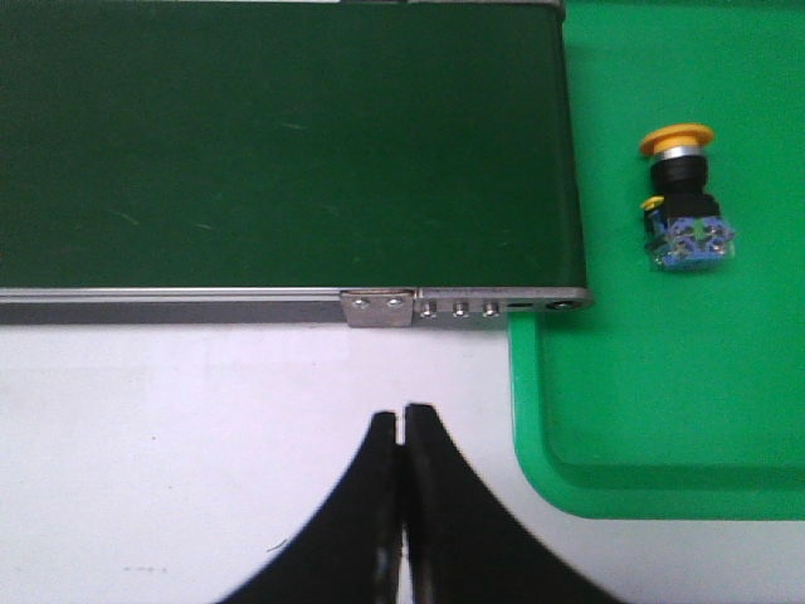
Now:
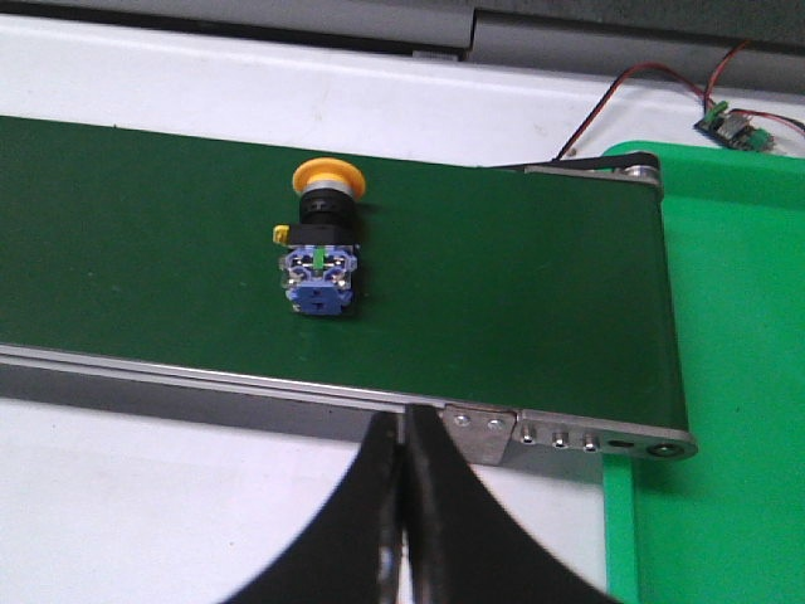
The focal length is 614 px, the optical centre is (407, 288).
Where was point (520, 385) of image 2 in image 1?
[416, 262]
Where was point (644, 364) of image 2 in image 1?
[542, 222]
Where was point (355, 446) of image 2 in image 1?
[265, 326]
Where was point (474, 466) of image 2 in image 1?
[387, 329]
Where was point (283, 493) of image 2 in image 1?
[199, 383]
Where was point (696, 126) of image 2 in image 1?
out of view
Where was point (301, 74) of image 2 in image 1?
out of view
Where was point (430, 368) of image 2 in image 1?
[322, 254]
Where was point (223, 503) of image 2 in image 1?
[138, 401]
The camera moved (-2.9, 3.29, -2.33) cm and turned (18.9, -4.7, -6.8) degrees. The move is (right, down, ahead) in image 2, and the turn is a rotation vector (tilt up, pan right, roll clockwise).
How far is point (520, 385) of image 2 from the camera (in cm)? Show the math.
Match in image 1: (416, 262)
Lens distortion: small
Without the rotation = (416, 262) rotated by (-18.9, 4.7, 6.8) degrees = (459, 474)
Parallax in y = 474 - 385 = 89 px
Pixels from centre = 474 - 288 = 186 px
Depth = (focal length * move down - pixels from centre * move ahead) / parallax = (614 * 3.29 - 186 * (-2.33)) / 89 = (2020.06 - (-433.38)) / 89 = 2453.44 / 89 = 27.6 cm
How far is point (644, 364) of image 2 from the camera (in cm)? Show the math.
Match in image 1: (542, 222)
Lens distortion: small
Without the rotation = (542, 222) rotated by (-18.9, 4.7, 6.8) degrees = (595, 448)
Parallax in y = 448 - 364 = 84 px
Pixels from centre = 448 - 288 = 160 px
Depth = (focal length * move down - pixels from centre * move ahead) / parallax = (614 * 3.29 - 160 * (-2.33)) / 84 = (2020.06 - (-372.8)) / 84 = 2392.86 / 84 = 28.5 cm
